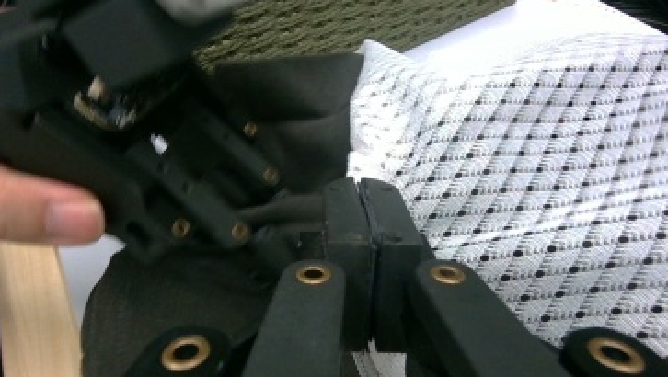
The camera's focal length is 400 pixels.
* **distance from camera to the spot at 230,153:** 15.7 cm
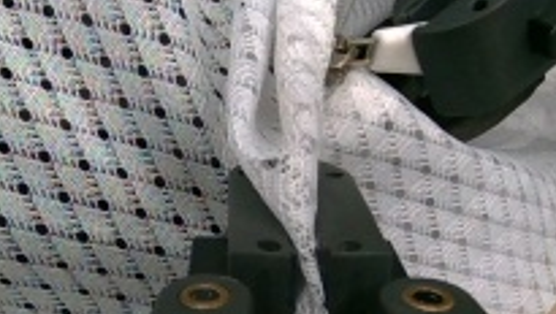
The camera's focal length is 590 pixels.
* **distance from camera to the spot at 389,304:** 7.0 cm
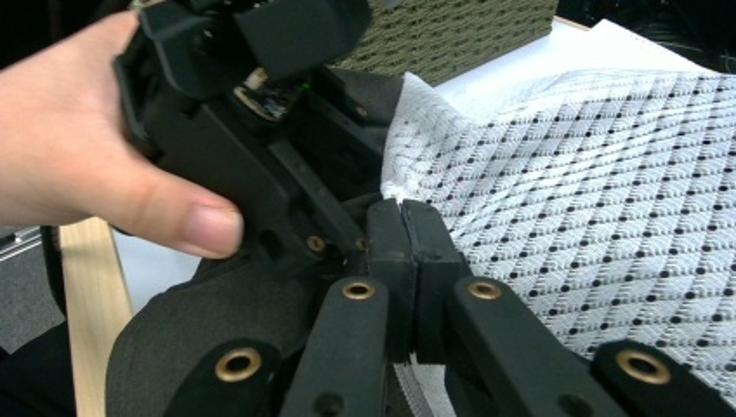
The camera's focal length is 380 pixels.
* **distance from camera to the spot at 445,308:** 9.7 cm
